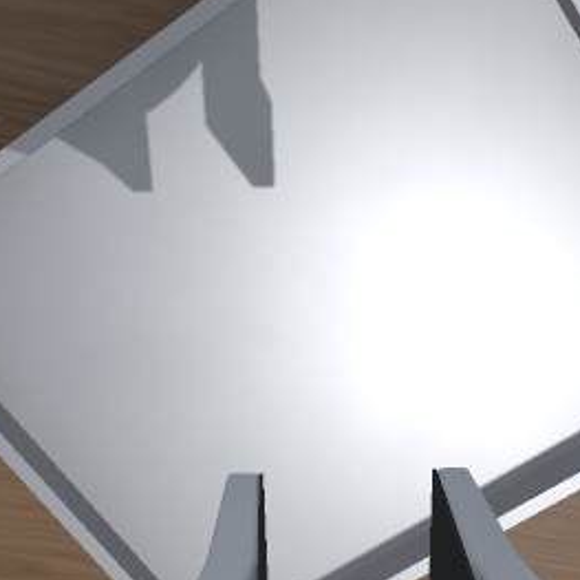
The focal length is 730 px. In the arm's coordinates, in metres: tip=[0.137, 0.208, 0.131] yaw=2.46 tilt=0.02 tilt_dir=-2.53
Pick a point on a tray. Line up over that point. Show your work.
Tray: at (338, 256)
Going straight down, the gripper lands at: (310, 295)
Gap right in the image ~ 0.008 m
Gap up in the image ~ 0.011 m
Image right, in the arm's axes = (cos(yaw), sin(yaw)) = (cos(2.46), sin(2.46)) = (-0.777, 0.630)
Image up, in the arm's axes = (-sin(yaw), cos(yaw)) = (-0.630, -0.777)
Move = gap right * image right + gap up * image up = 0.008 * (-0.777, 0.630) + 0.011 * (-0.630, -0.777) = (-0.013, -0.004) m
New position = tip + move = (0.137, 0.208) + (-0.013, -0.004) = (0.124, 0.204) m
Distance to move = sqrt((-0.013)**2 + (-0.004)**2) = 0.014 m
Lined up already (within 0.02 m)? 0.014 < 0.02, so yes
